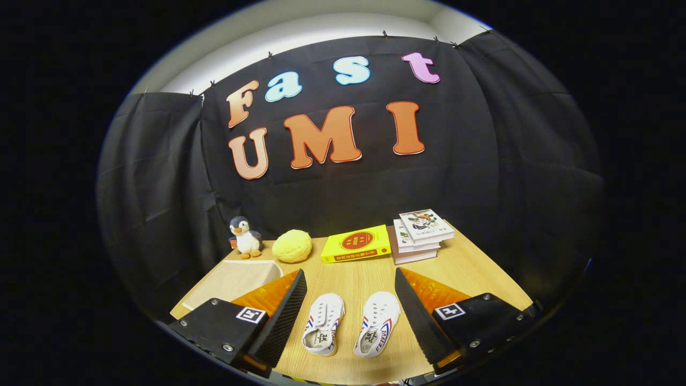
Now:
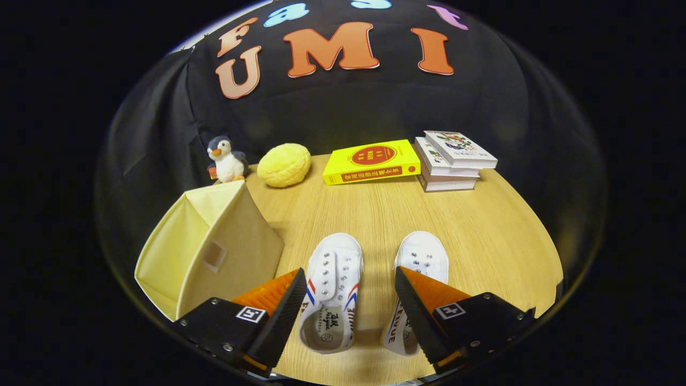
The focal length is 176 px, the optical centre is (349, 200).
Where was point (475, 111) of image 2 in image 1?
[446, 182]
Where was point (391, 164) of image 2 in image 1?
[369, 248]
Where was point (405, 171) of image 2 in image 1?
[379, 252]
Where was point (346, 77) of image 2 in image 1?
[336, 169]
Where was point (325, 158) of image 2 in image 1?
[323, 241]
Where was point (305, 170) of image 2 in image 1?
[307, 252]
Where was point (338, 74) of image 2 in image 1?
[330, 167]
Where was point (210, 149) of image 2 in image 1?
[232, 226]
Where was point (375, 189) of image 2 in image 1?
[358, 265]
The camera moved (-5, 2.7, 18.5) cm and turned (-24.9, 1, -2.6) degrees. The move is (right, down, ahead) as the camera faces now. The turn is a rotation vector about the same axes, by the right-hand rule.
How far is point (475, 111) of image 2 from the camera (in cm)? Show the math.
In image 1: (446, 182)
Lens distortion: too large to triangulate
Depth ≈ 51.4 cm
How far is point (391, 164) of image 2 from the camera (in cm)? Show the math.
In image 1: (369, 248)
Lens distortion: too large to triangulate
Depth ≈ 42.3 cm
